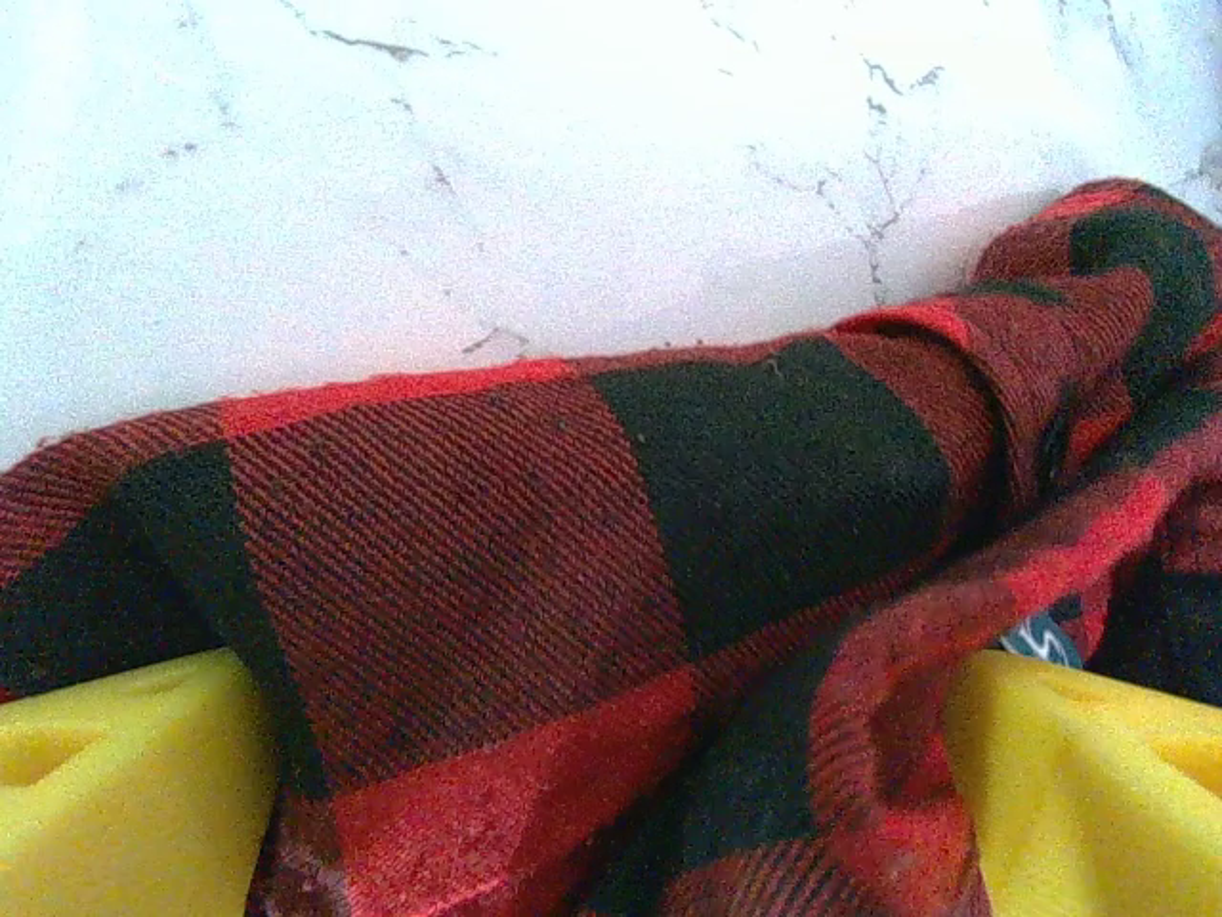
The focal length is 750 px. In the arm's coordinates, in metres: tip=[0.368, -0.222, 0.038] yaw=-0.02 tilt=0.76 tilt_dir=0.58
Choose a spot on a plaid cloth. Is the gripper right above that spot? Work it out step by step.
Plaid cloth: pixel (571, 516)
Where the gripper would land: (615, 688)
Error right in the picture ≈ -0.009 m
Error up in the picture ≈ 0.024 m
Picture right, in the arm's axes = (cos(yaw), sin(yaw)) = (cos(-0.02), sin(-0.02)) = (1.000, -0.020)
Picture up, in the arm's axes = (-sin(yaw), cos(yaw)) = (0.020, 1.000)
Move = error right × picture right + error up × picture up = -0.009 × (1.000, -0.020) + 0.024 × (0.020, 1.000) = (-0.009, 0.024) m
New position = tip + move = (0.368, -0.222) + (-0.009, 0.024) = (0.359, -0.198) m
Distance to move = √((-0.009)² + 0.024²) = 0.026 m
Lined up (within 0.02 m)? 0.026 ≥ 0.02, so no
